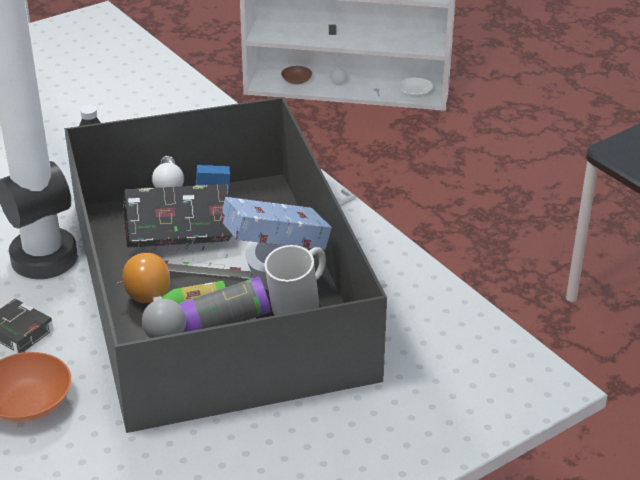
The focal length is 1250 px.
> What depth would a depth sensor at the camera report for the ball at (163,318) (m)? Just the number.
1.87
> camera to the mug at (290,268) distance pls
(Unit: m) Just the number.
1.99
> Identify the one closer to the camera: the bowl at (32,385) or the spot at pixel (605,295).
bowl at (32,385)
> Compare the spot at pixel (116,186) with the spot at pixel (516,266): which one is closer to the camera?
spot at pixel (116,186)
> Guess how far the bulb at (167,174) is from the lens. (Unit: m) Just the number.
2.17
> How far away does the spot at pixel (438,58) sit from the point where this was shot (m)? Just the number.
3.95
> What distance is the spot at pixel (547,91) from the camera at (m)? Just the number.
4.16
> Is the spot at pixel (615,308) nearer than 4 m to the camera or not?
yes
